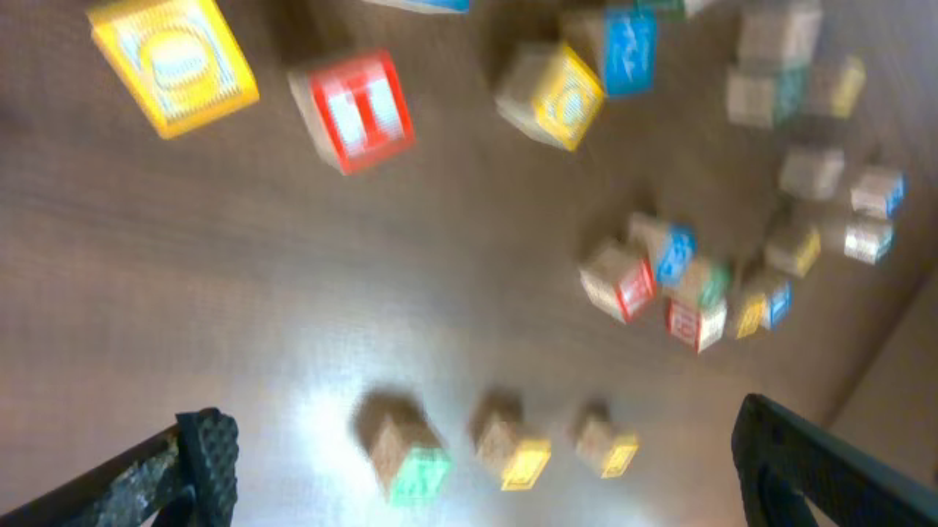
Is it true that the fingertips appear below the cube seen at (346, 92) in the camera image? Yes.
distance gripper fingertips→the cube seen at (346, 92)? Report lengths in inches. 4.4 in away.
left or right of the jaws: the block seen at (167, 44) Hmm, left.
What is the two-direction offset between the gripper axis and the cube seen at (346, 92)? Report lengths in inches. Shift 1.5 in left and 2.2 in up.
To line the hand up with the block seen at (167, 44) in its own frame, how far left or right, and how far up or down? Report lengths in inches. Go 3.1 in left and 2.7 in up.
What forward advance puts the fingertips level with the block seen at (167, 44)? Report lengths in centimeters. 6.5 cm from the fingertips.
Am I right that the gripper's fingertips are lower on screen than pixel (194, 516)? No.
